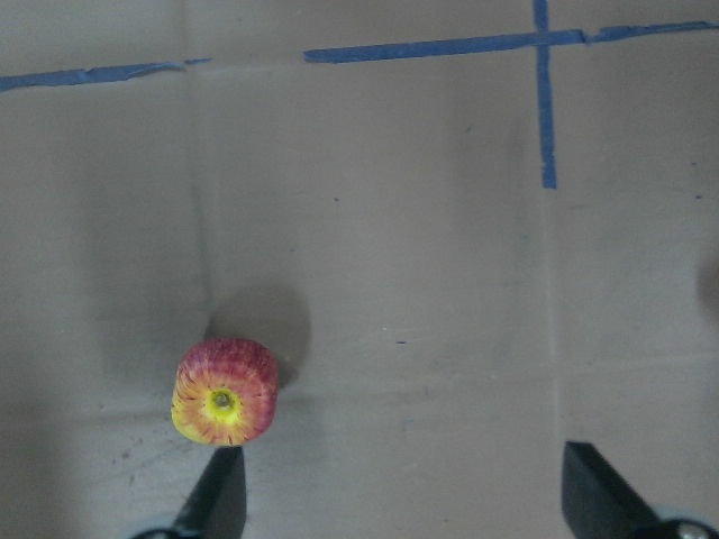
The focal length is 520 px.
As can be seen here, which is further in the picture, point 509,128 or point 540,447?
point 540,447

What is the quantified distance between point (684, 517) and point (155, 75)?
1.665ft

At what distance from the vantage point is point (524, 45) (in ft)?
1.171

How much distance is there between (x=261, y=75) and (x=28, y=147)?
166mm

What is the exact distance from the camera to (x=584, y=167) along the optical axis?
0.368 meters

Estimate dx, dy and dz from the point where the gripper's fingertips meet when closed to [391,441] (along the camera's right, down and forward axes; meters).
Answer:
(0.010, 0.069, 0.226)

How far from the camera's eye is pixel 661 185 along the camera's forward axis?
37.1 cm

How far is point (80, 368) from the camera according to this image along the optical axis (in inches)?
14.67

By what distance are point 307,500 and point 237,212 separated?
218mm

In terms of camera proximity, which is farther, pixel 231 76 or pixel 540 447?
pixel 540 447

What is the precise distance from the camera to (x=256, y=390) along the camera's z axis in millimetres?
320

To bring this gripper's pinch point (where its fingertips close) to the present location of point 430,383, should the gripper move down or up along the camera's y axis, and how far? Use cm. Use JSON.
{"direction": "down", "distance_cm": 2.4}

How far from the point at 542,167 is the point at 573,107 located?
4.7 centimetres

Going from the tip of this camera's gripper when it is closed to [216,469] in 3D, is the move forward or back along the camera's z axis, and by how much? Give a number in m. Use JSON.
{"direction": "back", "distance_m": 0.029}

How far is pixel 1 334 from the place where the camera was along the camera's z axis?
1.208 ft

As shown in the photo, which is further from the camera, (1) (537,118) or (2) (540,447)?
(2) (540,447)

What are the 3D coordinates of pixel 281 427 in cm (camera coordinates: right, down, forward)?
(-5.8, 11.4, 38.2)

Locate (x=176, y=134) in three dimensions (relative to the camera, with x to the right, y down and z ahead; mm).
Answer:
(-125, -94, 355)

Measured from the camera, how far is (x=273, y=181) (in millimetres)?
361

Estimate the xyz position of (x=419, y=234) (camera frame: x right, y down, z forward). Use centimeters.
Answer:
(4.2, -2.6, 36.9)

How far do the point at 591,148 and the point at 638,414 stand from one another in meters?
0.201

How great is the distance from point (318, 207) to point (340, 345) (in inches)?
3.95

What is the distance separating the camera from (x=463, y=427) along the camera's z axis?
15.23 inches

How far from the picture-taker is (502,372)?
38.3cm

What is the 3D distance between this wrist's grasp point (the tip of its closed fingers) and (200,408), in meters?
0.191
